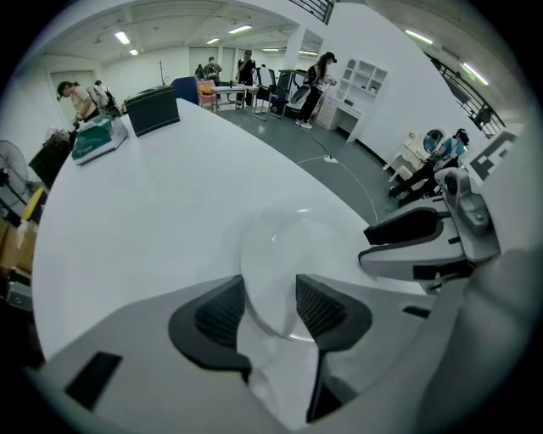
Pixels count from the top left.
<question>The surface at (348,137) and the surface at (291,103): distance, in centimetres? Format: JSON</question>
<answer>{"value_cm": 149.3}</answer>
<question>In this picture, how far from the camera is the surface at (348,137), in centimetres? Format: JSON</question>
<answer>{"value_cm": 243.4}</answer>
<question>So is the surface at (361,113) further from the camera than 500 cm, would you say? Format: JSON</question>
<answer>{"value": false}</answer>
